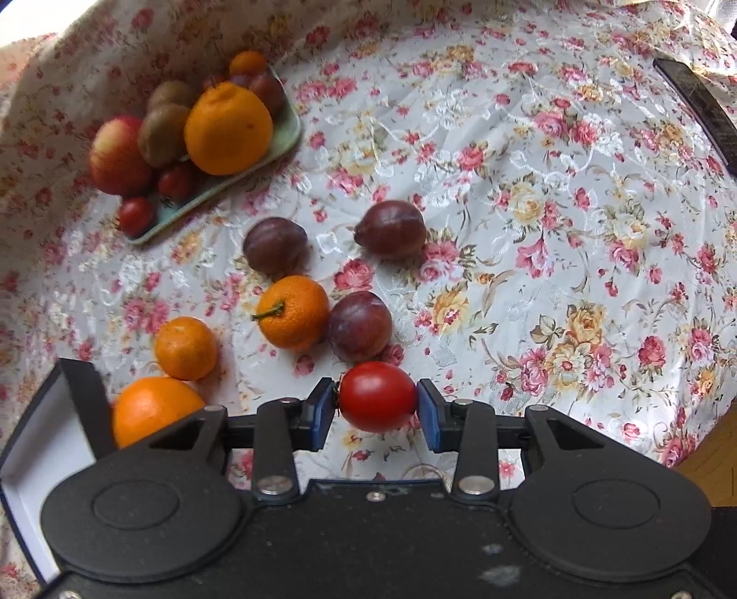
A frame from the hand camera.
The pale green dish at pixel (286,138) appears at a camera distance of 232 mm.
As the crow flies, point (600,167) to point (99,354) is 432 mm.
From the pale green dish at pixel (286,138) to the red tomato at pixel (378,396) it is 206 mm.
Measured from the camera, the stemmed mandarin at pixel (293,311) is 174 mm away.
